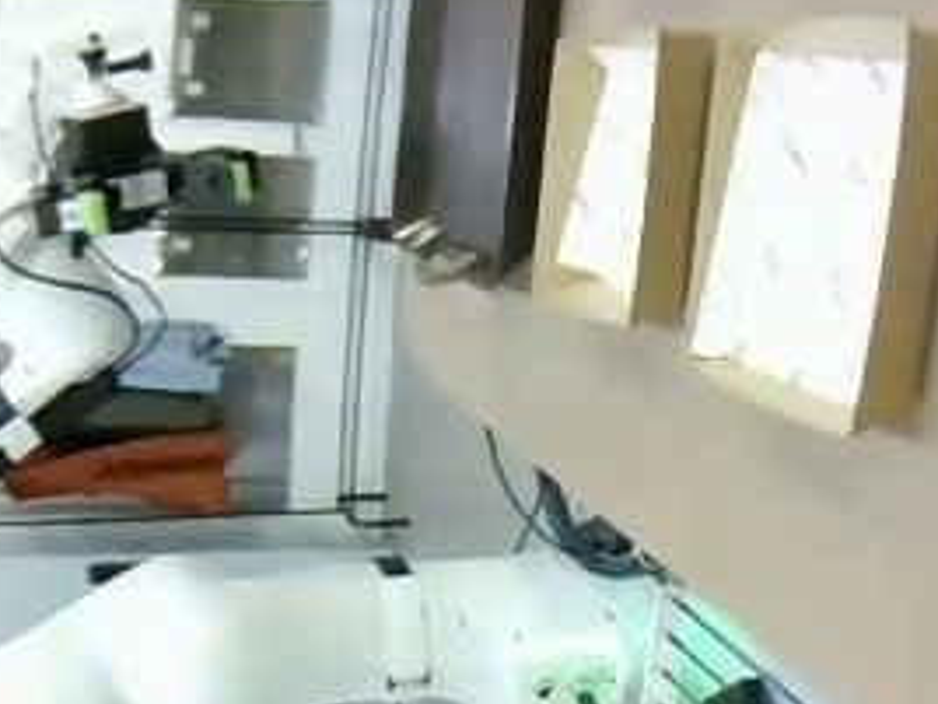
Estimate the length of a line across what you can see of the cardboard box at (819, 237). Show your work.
True size ≈ 14.7 cm
Endpoints: (794, 419), (849, 23)
Size in the image = √((849 - 794)² + (419 - 23)²) = 400 px
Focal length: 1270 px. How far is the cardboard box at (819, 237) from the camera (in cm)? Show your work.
Distance = focal length × true size / size in the image = 1270 × 14.7 / 400 = 46.7 cm
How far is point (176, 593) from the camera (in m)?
0.87
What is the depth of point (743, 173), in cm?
50.1
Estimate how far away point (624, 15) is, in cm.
64.8
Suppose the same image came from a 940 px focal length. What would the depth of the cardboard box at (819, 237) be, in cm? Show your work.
Distance = focal length × true size / size in the image = 940 × 14.7 / 400 = 34.5 cm
